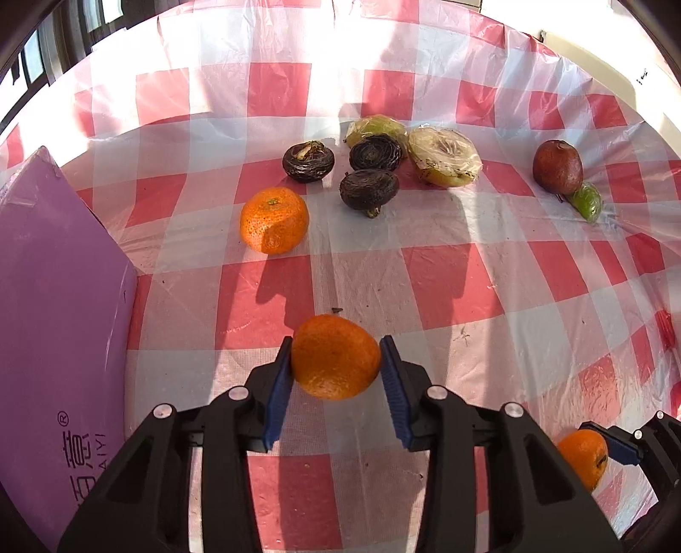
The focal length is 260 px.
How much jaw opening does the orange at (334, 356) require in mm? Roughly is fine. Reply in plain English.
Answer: The width of the orange at (334, 356) is 36 millimeters.
